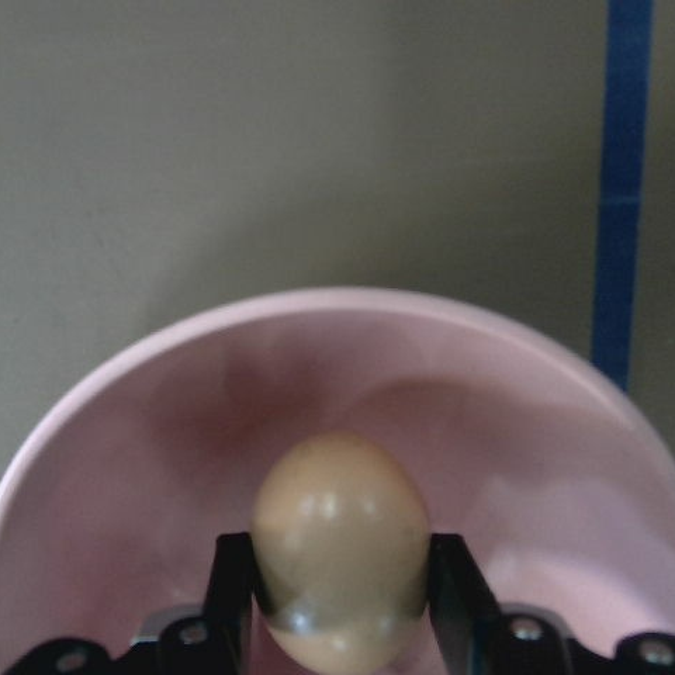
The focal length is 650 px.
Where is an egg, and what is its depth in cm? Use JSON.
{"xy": [338, 540], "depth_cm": 13.6}
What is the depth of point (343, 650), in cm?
13.8
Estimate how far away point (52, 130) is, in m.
0.148
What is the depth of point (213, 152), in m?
0.149
